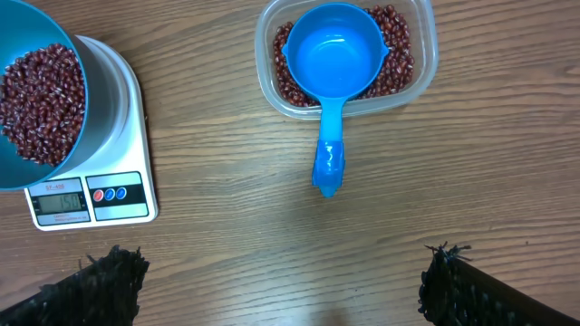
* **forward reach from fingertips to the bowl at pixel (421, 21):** 22.1 cm
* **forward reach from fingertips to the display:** 22.0 cm
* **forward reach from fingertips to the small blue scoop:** 24.8 cm
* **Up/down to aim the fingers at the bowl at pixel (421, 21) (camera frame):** up
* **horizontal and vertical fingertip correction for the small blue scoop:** 4.8 cm right and 5.0 cm up
